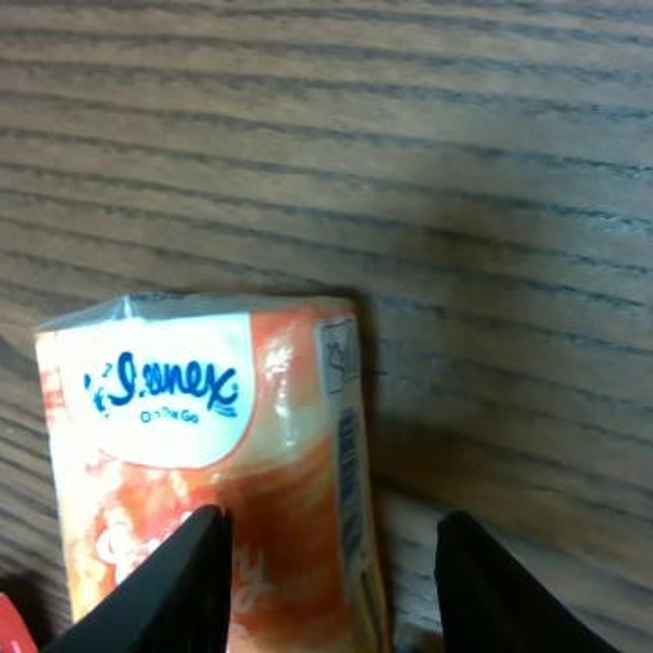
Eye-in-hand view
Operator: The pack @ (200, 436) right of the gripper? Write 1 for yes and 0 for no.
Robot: 0
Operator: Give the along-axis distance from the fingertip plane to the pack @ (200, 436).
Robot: approximately 0.6 centimetres
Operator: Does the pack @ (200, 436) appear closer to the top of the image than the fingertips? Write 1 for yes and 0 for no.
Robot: 1
